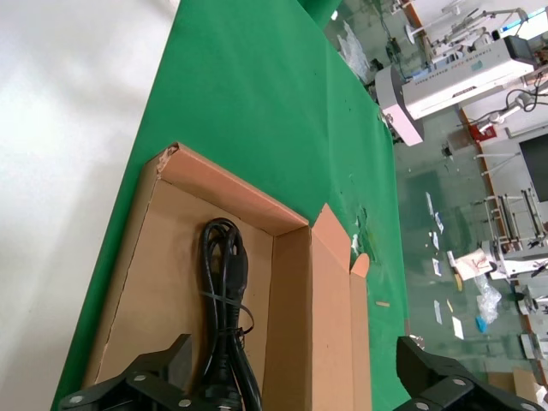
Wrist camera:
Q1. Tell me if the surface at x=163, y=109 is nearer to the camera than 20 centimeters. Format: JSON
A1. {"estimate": false}

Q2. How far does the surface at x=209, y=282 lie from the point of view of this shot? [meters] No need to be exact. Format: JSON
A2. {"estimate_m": 0.29}

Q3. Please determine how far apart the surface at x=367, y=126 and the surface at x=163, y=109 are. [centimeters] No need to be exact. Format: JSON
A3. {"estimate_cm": 52}

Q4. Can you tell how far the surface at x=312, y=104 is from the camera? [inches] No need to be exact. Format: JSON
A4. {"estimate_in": 22}

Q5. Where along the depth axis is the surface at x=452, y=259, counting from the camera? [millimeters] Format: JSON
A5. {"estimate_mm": 3541}

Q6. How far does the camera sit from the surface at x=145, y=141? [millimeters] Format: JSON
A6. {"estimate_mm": 296}

